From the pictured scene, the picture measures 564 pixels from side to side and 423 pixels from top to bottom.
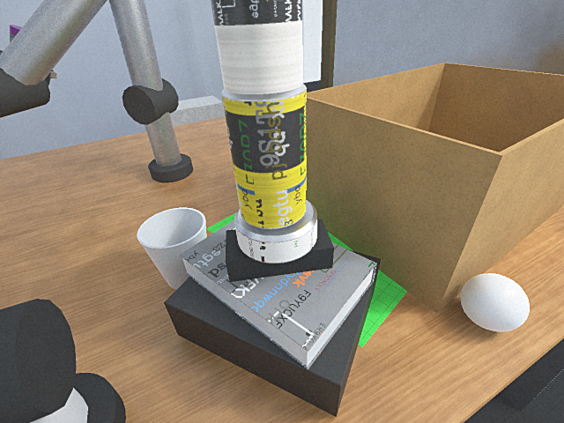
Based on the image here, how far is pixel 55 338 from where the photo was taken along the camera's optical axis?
22.5 centimetres

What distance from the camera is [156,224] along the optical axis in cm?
42.5

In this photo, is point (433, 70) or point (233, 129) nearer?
point (233, 129)

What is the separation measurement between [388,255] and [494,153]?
0.198m

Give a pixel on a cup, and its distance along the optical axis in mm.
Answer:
(172, 233), 446 mm

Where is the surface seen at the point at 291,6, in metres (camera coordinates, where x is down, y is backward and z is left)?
(-0.125, -0.177, -0.006)

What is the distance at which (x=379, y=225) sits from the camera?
40.7 centimetres

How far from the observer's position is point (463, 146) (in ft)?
0.900

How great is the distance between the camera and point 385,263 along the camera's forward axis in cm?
42.5

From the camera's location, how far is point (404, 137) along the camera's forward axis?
0.324 m

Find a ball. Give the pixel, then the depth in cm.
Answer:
[494,302], 32.1 cm

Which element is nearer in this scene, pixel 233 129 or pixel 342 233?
pixel 233 129

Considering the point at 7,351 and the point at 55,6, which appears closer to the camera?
the point at 7,351

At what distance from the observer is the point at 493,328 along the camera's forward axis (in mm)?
329

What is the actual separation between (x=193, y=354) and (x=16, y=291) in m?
0.317

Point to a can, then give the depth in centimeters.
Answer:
[269, 155], 22.5 centimeters

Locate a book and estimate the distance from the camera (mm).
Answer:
(286, 296), 290 mm

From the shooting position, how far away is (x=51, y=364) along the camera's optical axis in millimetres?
211

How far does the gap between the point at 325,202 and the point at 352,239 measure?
0.252 feet

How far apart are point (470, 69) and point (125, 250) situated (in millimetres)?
754

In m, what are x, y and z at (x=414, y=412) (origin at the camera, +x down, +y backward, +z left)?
(0.199, -0.287, -0.131)
